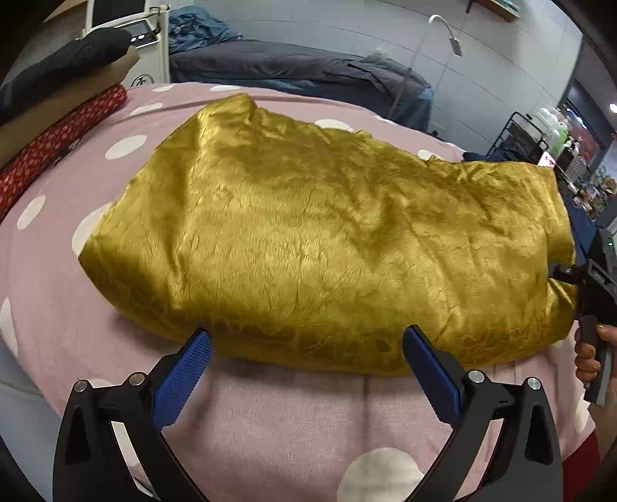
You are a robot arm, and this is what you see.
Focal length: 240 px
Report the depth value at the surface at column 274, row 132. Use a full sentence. Relative to the camera, the surface at column 274, row 132 sits at a depth of 19.4 cm.
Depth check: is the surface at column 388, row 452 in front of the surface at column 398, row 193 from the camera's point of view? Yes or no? Yes
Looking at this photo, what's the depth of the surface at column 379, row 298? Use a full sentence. The distance between the lens and the surface at column 379, row 298 is 12.1 cm.
